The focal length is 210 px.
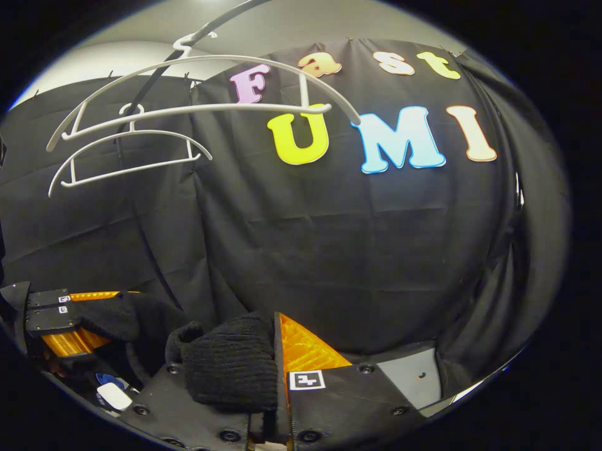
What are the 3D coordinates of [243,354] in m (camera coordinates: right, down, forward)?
(-0.023, 0.065, 0.069)

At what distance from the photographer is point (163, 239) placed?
76.4 centimetres

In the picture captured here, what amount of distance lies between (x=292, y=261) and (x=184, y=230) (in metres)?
0.561

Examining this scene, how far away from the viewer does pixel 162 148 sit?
30.61 inches

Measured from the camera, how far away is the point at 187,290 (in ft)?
2.740

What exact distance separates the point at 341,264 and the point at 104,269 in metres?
0.974

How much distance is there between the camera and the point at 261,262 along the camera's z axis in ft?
2.984

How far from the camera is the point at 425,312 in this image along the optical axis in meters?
0.683

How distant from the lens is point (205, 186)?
3.200 ft

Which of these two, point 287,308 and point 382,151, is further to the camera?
point 287,308

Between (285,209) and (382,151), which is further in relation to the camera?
(285,209)

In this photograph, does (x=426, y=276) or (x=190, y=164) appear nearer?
(x=426, y=276)

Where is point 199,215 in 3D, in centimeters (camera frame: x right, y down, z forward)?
(-54.1, -6.3, 98.4)

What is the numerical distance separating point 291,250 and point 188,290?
22.56 inches

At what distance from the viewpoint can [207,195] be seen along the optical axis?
97.3 cm

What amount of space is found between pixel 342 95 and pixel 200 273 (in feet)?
3.913

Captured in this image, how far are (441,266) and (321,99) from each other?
91.4 cm

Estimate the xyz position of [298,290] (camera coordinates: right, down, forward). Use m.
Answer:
(-0.003, 0.334, 0.866)

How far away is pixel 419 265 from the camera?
0.669 meters

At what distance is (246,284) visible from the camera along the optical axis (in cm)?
96.0

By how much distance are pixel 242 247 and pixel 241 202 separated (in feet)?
0.810
